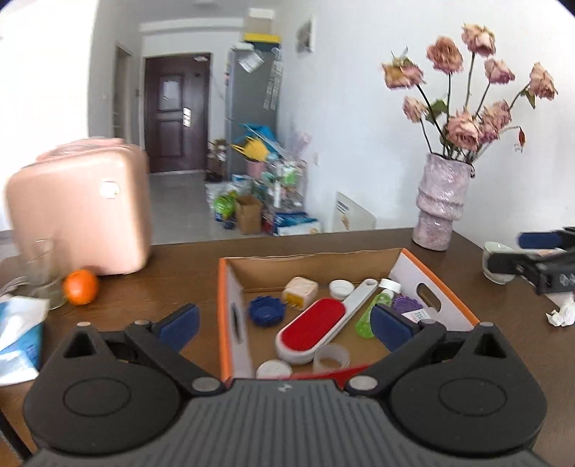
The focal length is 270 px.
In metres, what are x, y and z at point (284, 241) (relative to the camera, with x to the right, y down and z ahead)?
(-0.003, 0.003, 0.599)

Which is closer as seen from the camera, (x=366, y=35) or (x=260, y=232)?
(x=366, y=35)

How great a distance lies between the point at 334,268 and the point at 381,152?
0.915m

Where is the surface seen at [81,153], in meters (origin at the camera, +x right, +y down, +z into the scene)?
(-0.336, -0.143, 0.328)

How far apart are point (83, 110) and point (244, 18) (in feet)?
8.912

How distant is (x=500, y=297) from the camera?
0.429 m

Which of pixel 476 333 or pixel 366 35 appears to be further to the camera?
pixel 366 35

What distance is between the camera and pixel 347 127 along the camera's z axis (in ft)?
4.588

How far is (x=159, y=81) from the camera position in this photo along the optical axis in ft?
11.187

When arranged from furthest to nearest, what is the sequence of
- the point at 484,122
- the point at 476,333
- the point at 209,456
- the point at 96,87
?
the point at 96,87
the point at 484,122
the point at 476,333
the point at 209,456

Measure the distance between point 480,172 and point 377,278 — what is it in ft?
1.677

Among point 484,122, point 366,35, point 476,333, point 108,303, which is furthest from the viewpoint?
point 366,35

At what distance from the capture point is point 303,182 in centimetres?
205.8

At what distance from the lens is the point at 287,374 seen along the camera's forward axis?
272 mm

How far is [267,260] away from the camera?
41.0cm

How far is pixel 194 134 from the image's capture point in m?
3.997

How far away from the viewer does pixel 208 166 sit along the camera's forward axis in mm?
4118

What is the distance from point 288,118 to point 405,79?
222.0cm

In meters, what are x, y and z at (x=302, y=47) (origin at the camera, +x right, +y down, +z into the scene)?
(0.131, -1.586, 1.792)

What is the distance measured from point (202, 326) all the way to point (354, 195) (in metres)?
1.220

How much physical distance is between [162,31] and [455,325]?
15.594 ft

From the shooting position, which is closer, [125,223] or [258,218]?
[125,223]

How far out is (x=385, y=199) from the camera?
1.160m
